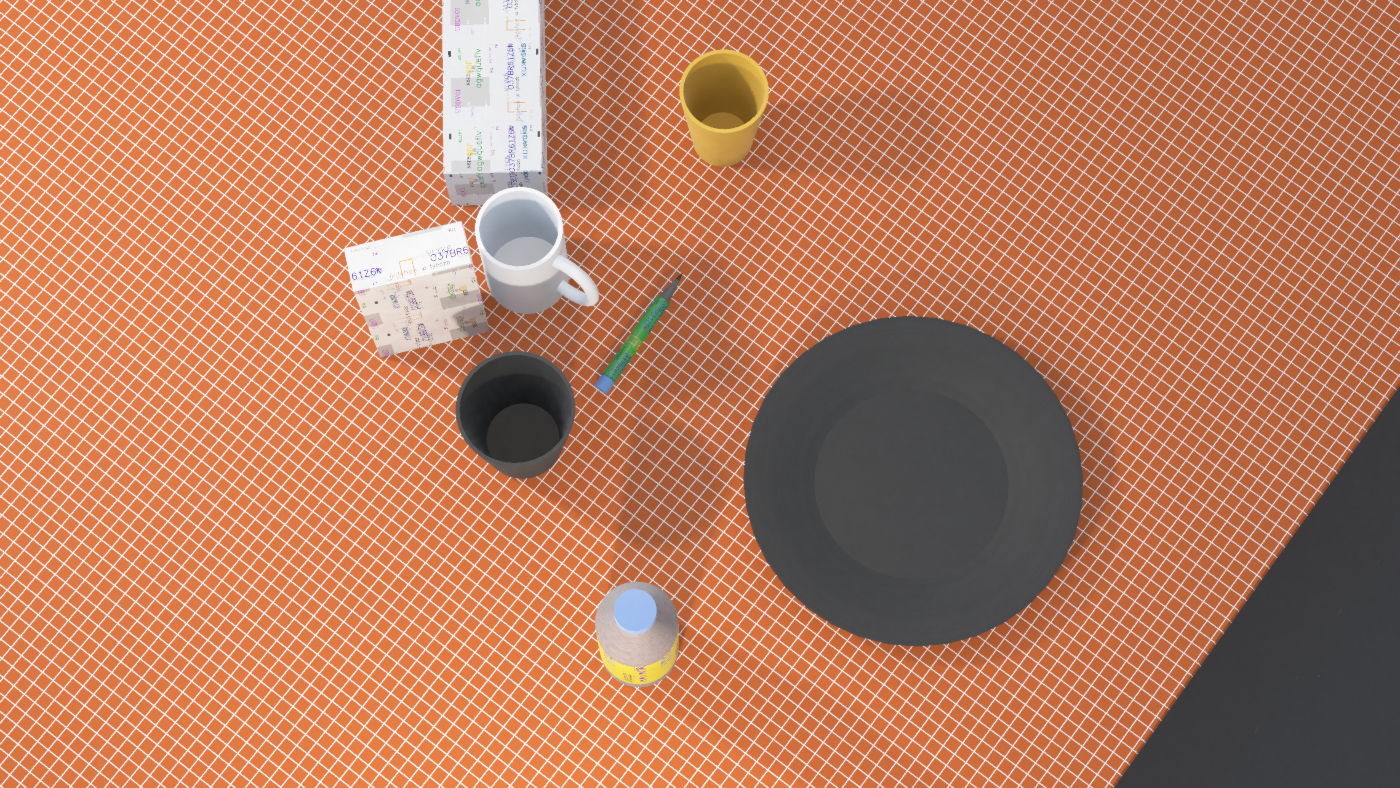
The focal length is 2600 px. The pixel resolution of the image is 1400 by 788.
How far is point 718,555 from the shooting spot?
199.5cm

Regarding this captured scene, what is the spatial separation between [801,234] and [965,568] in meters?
0.297

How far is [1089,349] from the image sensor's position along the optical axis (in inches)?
80.30

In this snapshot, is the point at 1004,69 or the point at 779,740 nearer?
the point at 779,740

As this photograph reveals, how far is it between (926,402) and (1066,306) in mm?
138

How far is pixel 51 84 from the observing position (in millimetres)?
2095

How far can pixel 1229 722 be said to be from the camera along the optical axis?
285.8 cm

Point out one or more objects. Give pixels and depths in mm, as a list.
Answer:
- mug (524, 241): 2057 mm
- box (417, 288): 1899 mm

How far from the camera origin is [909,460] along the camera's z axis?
2011 millimetres

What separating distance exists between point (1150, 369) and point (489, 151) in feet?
1.778

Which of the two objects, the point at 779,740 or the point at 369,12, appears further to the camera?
the point at 369,12

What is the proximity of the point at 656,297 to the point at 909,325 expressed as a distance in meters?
0.199

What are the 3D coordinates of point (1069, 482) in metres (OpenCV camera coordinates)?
(0.283, 0.068, 1.992)

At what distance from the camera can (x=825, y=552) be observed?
198.8cm

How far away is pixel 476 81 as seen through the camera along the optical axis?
201.8 centimetres

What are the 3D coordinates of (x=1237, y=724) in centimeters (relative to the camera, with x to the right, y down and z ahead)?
(59.0, 36.3, 285.8)

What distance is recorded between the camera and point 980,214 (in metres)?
2.069
